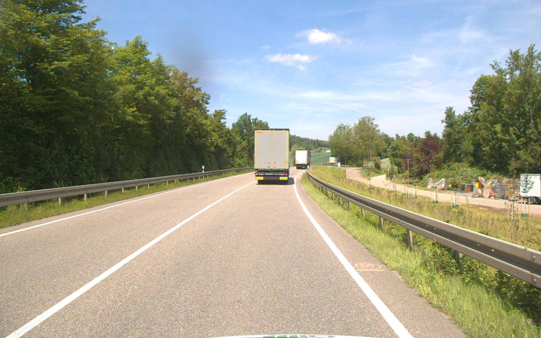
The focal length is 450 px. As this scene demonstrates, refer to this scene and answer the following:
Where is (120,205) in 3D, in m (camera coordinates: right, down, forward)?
(-5.77, 1.38, 17.01)

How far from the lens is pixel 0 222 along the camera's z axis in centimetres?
1095

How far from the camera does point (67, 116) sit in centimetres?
2137

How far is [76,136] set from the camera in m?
24.2

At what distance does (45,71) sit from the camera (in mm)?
21172

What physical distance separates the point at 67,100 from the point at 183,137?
20786mm

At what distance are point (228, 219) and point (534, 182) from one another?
4887 centimetres

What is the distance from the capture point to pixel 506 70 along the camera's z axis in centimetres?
6595

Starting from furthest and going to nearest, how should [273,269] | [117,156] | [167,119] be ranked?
[167,119]
[117,156]
[273,269]

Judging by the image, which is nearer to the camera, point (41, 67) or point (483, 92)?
point (41, 67)

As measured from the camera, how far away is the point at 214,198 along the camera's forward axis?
2022 cm

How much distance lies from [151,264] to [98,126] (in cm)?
2200

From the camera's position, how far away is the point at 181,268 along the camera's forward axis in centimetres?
678

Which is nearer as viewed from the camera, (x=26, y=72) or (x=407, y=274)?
(x=407, y=274)

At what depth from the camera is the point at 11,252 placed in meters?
7.87

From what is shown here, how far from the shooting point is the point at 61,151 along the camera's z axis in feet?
73.9

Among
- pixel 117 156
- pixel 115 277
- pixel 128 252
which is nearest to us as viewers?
pixel 115 277

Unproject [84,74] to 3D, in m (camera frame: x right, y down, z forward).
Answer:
(-9.99, -4.60, 23.90)

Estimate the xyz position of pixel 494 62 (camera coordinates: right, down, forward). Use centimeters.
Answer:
(3476, -1568, 7192)

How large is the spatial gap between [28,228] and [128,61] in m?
23.1

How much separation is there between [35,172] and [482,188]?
56864 mm

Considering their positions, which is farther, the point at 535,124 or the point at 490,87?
the point at 490,87

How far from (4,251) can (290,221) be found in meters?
6.70
